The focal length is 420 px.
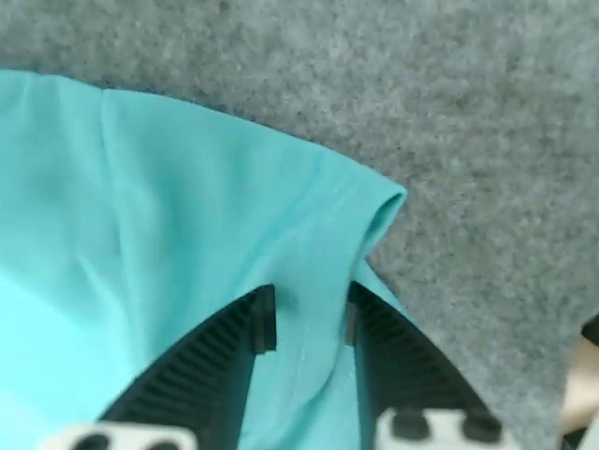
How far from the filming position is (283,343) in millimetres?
144

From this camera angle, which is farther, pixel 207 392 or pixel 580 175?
pixel 580 175

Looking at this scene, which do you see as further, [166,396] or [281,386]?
[281,386]

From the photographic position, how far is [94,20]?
0.467 feet

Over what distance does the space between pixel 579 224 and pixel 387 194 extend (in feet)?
0.22

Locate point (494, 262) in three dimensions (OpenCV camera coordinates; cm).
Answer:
(6.8, 1.3, 14.8)

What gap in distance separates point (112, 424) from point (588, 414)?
17.1 centimetres

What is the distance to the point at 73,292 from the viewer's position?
0.15m

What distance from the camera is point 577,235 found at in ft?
0.47

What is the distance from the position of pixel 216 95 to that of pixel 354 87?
4.6 cm

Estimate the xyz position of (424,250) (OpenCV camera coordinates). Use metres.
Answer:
(0.045, 0.009, 0.149)

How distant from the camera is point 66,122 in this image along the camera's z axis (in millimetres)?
137

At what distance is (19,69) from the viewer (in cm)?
14.9

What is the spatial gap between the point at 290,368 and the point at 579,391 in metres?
0.11

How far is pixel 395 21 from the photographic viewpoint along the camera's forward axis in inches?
5.27

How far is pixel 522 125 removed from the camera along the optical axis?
13.7 centimetres

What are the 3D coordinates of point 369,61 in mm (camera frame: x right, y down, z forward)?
(23, -53, 137)

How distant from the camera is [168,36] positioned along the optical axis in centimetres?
14.1

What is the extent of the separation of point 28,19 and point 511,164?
17.0cm

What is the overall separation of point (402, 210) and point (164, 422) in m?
0.10
